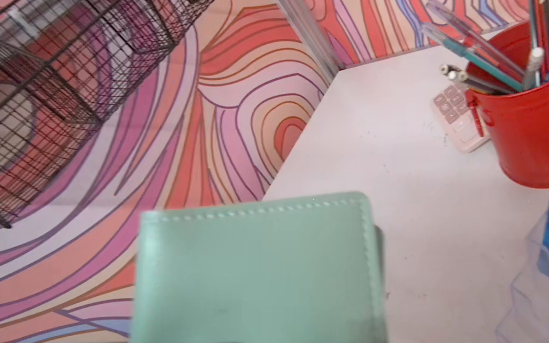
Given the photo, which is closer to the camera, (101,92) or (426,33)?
(426,33)

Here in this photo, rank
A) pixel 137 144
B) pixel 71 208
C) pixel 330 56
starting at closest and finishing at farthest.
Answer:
1. pixel 71 208
2. pixel 137 144
3. pixel 330 56

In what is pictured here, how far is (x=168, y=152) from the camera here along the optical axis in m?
0.592

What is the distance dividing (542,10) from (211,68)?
1.634ft

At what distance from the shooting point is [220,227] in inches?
4.39

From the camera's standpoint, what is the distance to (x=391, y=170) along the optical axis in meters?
0.453

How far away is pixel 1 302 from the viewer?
19.12 inches

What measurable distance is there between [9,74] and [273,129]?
379mm

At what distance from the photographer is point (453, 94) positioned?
0.433 meters

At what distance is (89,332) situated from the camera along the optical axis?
1.750ft

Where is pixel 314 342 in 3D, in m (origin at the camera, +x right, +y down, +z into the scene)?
(0.013, 0.049, 0.107)

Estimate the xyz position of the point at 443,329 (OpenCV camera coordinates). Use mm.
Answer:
(148, 130, 287)

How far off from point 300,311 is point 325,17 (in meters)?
0.696

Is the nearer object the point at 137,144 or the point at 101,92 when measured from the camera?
the point at 101,92

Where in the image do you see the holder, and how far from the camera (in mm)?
(256, 278), 110 mm

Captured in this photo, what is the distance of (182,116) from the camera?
604mm

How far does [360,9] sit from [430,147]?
0.341 m

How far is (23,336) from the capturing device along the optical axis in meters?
0.497
